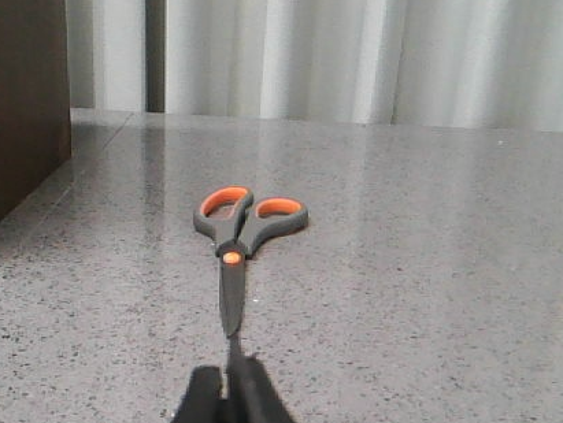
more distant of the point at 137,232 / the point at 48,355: The point at 137,232
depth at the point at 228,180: 0.566 m
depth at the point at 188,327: 0.332 m
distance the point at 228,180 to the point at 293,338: 0.256 m
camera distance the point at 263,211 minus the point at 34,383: 0.207 m
